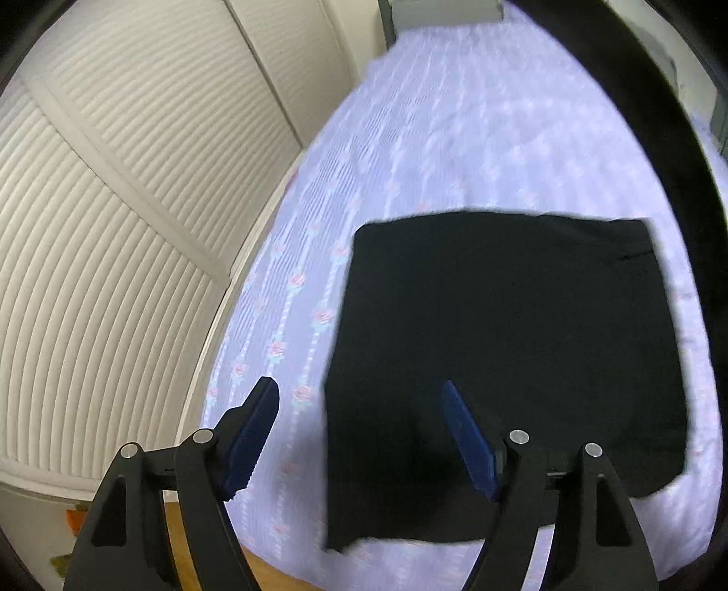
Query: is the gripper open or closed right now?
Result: Open, fingers apart
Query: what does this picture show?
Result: A wide-angle view past two gripper fingers of a black folded cloth lying on a lavender floral sheet, with cream louvered doors on the left.
Query: Is the camera closer to the spot at pixel column 196, row 257 than to the spot at pixel column 132, row 313? True or false?
Result: False
Query: How far does the bed @ column 409, row 159 lie from the point of view of this shot, in inches? Number only.
Result: 14.6
Query: Looking at this photo, is the spot at pixel column 263, row 114 farther from the camera than the spot at pixel column 137, row 350? True or false?
Result: True
Query: Let me know whether the spot at pixel column 409, row 287 is farther from the camera than 18 inches. True or false?
Result: False
